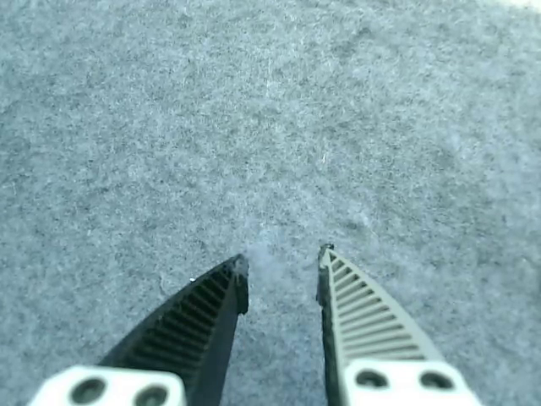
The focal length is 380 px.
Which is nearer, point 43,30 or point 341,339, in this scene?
point 341,339

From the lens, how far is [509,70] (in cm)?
16.3

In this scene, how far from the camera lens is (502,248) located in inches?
5.87

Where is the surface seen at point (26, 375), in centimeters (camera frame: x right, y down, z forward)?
(-10.5, 7.4, 16.4)

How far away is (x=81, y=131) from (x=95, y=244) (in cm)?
5.6

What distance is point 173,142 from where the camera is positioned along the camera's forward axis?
0.582 feet

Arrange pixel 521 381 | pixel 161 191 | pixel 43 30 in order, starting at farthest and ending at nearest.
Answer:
1. pixel 43 30
2. pixel 161 191
3. pixel 521 381

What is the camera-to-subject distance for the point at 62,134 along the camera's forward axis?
18.6cm

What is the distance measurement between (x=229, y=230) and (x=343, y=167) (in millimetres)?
56

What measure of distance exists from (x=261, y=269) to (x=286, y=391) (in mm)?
48

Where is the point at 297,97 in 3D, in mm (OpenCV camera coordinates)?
(12, -48, 173)

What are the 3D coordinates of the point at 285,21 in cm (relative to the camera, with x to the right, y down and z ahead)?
(0.7, -8.7, 18.2)

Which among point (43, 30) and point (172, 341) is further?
point (43, 30)

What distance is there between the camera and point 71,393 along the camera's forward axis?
6.9 cm

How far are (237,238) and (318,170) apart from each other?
4.5 centimetres

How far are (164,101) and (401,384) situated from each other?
0.515ft

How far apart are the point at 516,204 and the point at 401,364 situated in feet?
0.350

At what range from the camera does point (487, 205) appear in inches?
6.00

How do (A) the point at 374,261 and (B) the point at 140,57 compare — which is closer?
(A) the point at 374,261

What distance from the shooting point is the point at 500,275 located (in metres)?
0.147

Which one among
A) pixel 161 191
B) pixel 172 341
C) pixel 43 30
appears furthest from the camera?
pixel 43 30

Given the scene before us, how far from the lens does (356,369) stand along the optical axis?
3.04 inches

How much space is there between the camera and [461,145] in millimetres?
158
